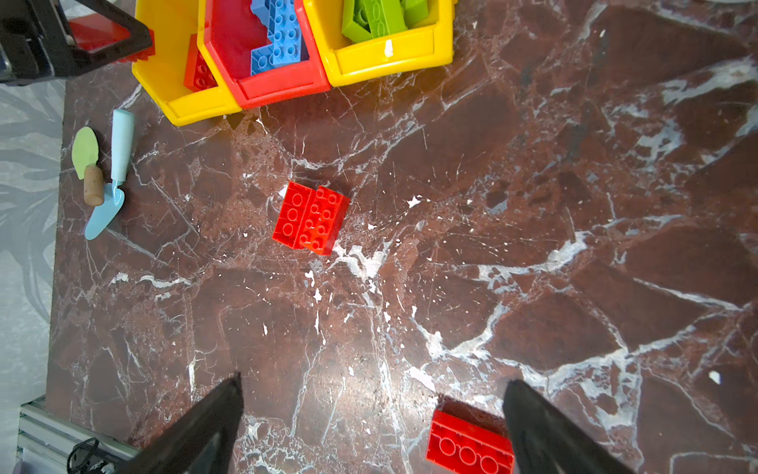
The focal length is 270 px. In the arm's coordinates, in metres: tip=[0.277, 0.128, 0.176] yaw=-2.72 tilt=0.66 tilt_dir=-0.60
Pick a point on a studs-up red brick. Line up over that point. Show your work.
Studs-up red brick: pixel (312, 214)
Spot straight below the gripper: (437, 313)
Error right in the image: about -0.128 m
Error up in the image: about 0.091 m
Image right, in the arm's axes = (cos(yaw), sin(yaw)) = (cos(-2.72), sin(-2.72)) = (-0.912, -0.409)
Image up, in the arm's axes = (-sin(yaw), cos(yaw)) = (0.409, -0.912)
Move = error right * image right + error up * image up = -0.128 * (-0.912, -0.409) + 0.091 * (0.409, -0.912) = (0.154, -0.031) m
Target = tip + move = (0.277, 0.128) + (0.154, -0.031) = (0.431, 0.097) m
Distance to move = sqrt(0.154^2 + (-0.031)^2) = 0.157 m
Lined up before moving (within 0.02 m)? 0.157 >= 0.02, so no
